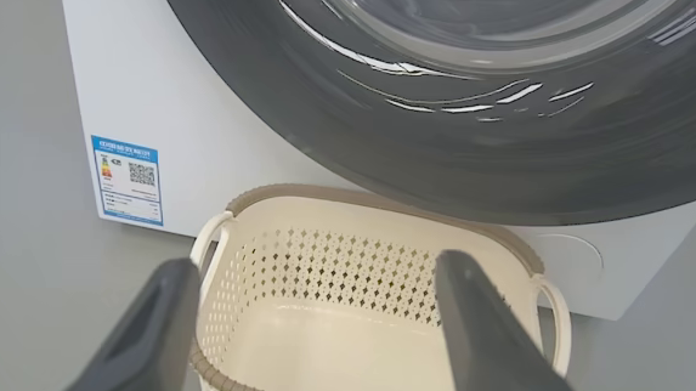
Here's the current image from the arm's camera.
1. For this image, determine the depth of point (304, 86).
1) 23.1 centimeters
2) 43.7 centimeters
2)
2. please estimate depth for point (293, 101)
1) 44.1 centimeters
2) 29.9 centimeters
3) 13.8 centimeters
4) 20.3 centimeters
1)
3. Find the depth of point (537, 57).
1) 41.4 centimeters
2) 106.2 centimeters
3) 170.0 centimeters
4) 66.3 centimeters
1)
